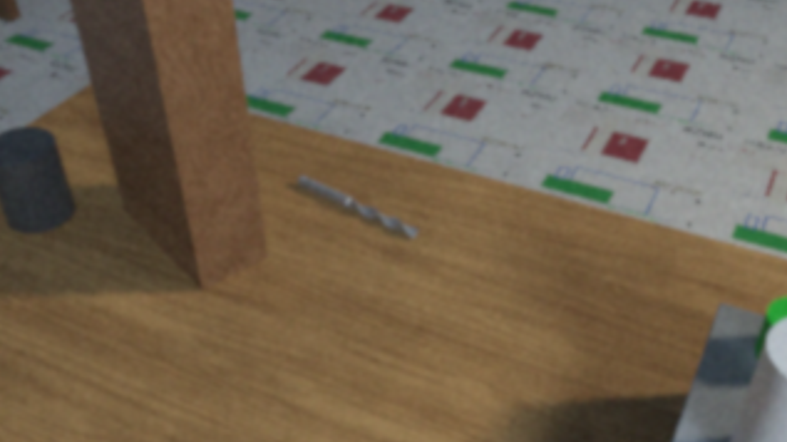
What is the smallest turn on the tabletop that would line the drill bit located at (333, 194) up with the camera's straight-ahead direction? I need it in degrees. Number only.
52

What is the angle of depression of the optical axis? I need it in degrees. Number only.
38

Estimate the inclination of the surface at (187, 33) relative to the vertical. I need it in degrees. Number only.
0

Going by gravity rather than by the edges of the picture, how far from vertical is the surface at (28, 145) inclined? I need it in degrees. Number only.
89

